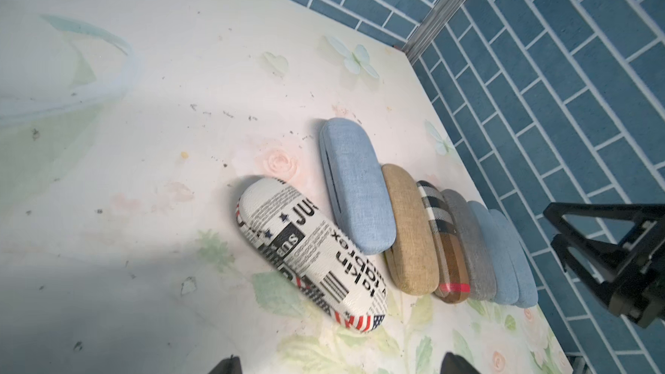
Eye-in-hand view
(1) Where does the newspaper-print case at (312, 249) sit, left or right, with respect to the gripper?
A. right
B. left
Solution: B. left
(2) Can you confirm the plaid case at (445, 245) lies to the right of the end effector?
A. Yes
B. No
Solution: A. Yes
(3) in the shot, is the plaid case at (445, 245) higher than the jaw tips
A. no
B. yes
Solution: B. yes
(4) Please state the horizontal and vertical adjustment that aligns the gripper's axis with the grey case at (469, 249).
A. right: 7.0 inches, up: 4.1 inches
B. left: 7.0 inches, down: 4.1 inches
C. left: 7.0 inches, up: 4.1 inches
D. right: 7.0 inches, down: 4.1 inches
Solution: D. right: 7.0 inches, down: 4.1 inches
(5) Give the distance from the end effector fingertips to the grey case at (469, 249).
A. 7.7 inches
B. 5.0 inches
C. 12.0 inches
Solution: C. 12.0 inches
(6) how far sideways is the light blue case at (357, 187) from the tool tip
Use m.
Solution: right: 0.017 meters
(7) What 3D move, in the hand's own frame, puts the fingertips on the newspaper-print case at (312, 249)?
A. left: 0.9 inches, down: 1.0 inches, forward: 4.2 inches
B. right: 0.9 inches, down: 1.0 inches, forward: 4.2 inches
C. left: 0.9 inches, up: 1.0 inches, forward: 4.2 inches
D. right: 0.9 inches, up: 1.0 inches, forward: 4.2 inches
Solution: A. left: 0.9 inches, down: 1.0 inches, forward: 4.2 inches
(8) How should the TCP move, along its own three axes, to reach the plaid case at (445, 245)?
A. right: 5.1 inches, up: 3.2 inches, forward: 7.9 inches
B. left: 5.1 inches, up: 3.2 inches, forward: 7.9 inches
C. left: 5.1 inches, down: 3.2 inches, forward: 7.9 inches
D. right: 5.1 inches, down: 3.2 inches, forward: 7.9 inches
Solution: D. right: 5.1 inches, down: 3.2 inches, forward: 7.9 inches
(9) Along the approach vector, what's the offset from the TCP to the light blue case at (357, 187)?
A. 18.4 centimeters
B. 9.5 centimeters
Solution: A. 18.4 centimeters
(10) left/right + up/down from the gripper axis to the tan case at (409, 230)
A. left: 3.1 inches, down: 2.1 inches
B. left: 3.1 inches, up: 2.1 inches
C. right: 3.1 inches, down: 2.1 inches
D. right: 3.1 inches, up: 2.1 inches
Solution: C. right: 3.1 inches, down: 2.1 inches
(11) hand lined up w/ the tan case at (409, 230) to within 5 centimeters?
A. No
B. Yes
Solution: A. No
